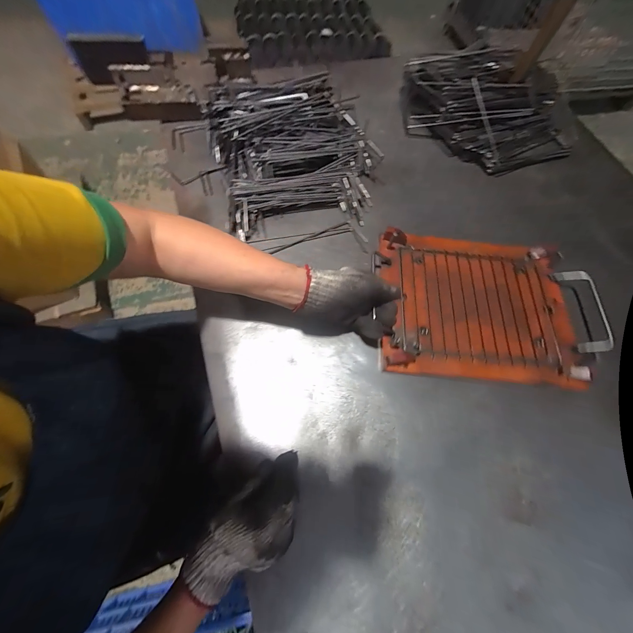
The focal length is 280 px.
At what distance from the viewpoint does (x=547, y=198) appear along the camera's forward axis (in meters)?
0.584

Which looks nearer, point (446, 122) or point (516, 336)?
point (516, 336)

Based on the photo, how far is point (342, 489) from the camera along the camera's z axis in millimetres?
358

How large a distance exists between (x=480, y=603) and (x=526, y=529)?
0.101m

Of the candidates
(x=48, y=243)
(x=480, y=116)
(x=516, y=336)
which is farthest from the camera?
(x=480, y=116)

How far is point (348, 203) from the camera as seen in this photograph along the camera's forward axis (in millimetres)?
520

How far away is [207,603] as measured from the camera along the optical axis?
0.281 meters

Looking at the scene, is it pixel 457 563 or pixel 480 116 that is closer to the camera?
pixel 457 563

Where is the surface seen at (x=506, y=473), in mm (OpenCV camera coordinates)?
(251, 207, 371)

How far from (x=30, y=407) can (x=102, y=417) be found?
63 mm

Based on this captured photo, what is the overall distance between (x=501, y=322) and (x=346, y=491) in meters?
0.349

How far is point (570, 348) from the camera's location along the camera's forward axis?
43.7 centimetres

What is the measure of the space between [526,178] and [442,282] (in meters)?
0.363

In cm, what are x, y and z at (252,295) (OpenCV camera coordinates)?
(-8.1, -2.6, 35.2)

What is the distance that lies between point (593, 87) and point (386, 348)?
2.637 meters

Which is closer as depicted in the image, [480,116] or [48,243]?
[48,243]

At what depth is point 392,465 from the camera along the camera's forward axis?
367 mm

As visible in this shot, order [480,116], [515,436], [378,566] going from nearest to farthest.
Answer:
[378,566]
[515,436]
[480,116]

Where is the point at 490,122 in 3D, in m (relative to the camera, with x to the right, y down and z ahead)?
(0.369, -0.411, 0.593)

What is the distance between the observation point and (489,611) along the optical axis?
31.8 centimetres

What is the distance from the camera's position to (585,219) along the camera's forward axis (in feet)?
1.871

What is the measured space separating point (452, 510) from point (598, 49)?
8.726 ft

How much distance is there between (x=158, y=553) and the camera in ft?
1.240
